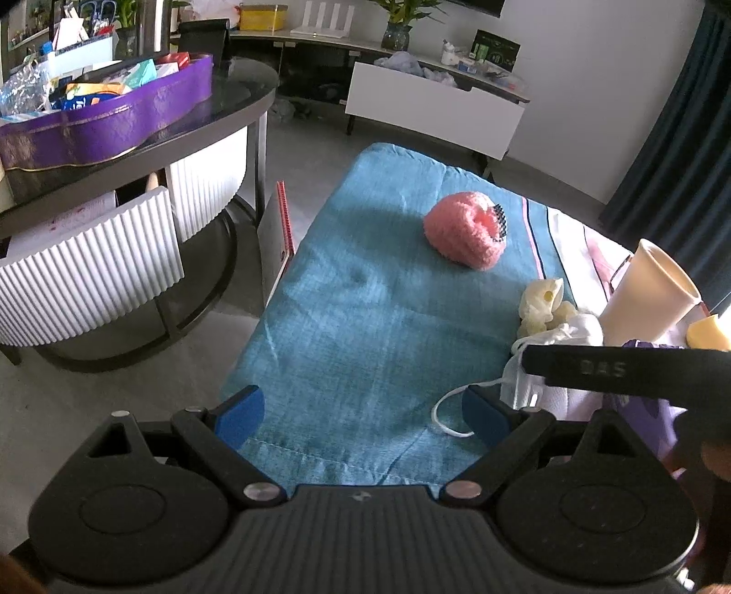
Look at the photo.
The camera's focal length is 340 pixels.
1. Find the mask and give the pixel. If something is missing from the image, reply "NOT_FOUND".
[562, 400]
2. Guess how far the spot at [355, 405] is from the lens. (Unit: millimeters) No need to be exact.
204
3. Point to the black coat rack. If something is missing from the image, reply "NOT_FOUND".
NOT_FOUND
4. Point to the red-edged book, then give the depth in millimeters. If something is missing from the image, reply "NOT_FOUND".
[281, 229], 636 mm
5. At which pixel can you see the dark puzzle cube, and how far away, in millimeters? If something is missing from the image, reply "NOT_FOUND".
NOT_FOUND
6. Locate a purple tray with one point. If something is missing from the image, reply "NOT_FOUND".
[105, 119]
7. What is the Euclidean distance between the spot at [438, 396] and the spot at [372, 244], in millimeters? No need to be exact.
152
